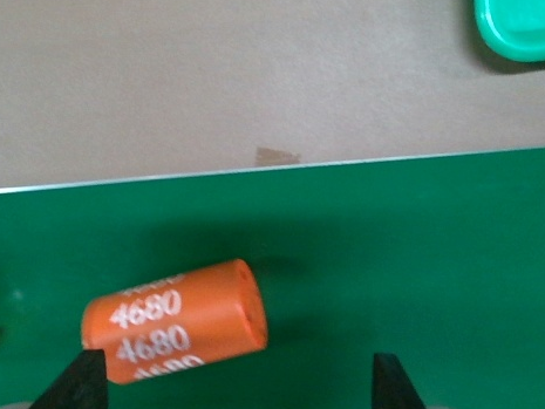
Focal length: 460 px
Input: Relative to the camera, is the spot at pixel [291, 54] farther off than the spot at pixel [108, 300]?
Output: Yep
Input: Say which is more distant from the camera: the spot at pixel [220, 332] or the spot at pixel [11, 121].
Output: The spot at pixel [11, 121]
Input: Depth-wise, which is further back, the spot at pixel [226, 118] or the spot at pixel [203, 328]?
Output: The spot at pixel [226, 118]
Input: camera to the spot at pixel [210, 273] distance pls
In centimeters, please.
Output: 20.4 centimeters
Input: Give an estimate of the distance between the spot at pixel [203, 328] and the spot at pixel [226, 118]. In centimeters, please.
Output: 15.6 centimeters
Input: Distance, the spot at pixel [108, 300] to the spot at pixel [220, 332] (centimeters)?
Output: 5.9 centimeters
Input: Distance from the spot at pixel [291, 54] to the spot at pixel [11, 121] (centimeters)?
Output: 20.1 centimeters
